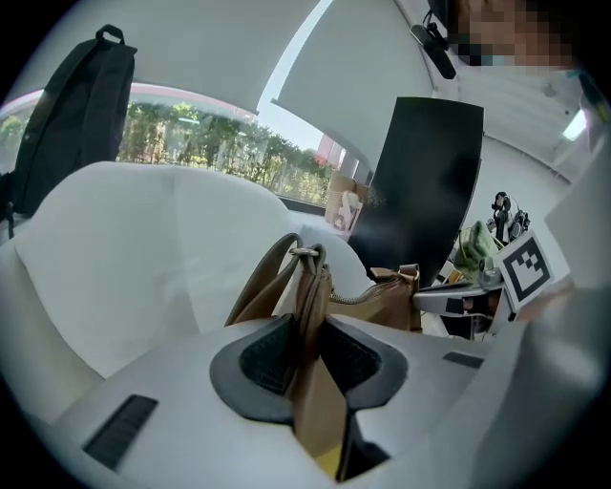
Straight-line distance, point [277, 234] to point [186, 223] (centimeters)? 14
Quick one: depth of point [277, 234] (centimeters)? 24
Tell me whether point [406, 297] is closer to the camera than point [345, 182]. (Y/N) Y
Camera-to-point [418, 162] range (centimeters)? 39
